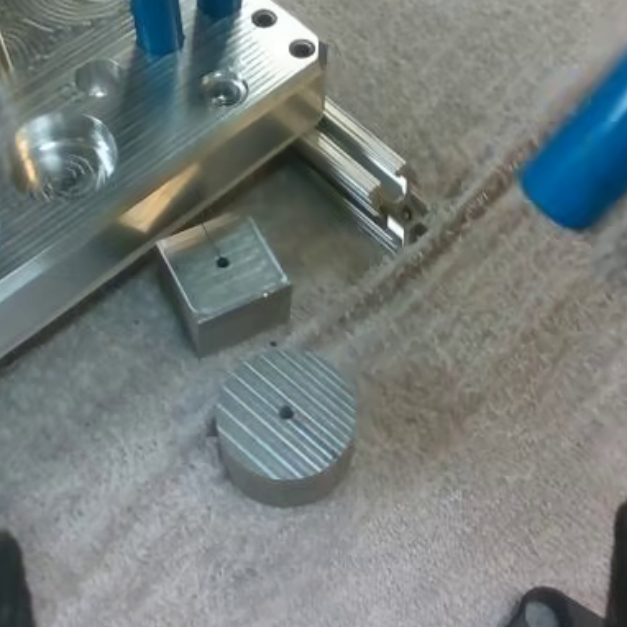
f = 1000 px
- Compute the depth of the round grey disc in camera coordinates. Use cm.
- 34.8 cm
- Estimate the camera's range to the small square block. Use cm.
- 37.4 cm
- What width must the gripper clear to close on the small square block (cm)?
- 4.0 cm
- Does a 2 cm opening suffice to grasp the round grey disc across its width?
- no
